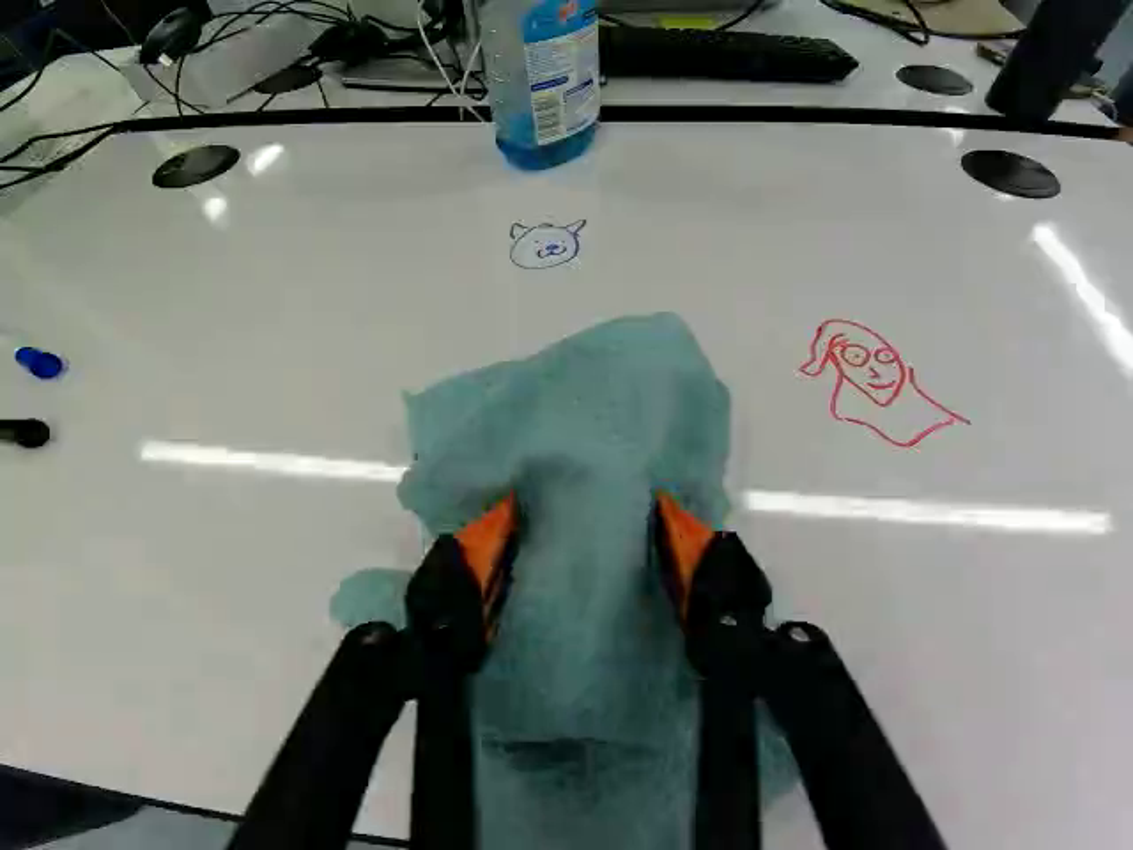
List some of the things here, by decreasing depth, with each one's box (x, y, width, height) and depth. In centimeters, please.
black keyboard: [598, 25, 261, 58], 49.7 cm
black computer mouse: [138, 7, 66, 59], 47.9 cm
blue spray bottle: [480, 0, 120, 170], 34.2 cm

